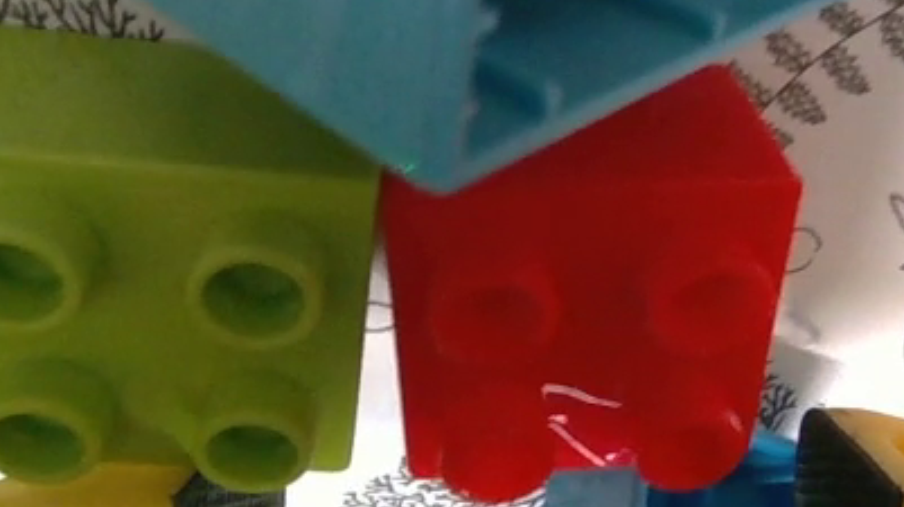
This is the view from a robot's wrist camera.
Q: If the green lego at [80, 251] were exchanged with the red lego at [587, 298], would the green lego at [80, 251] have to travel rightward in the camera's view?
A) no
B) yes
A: B
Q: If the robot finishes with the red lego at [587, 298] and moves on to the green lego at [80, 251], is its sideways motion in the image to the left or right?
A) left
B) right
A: A
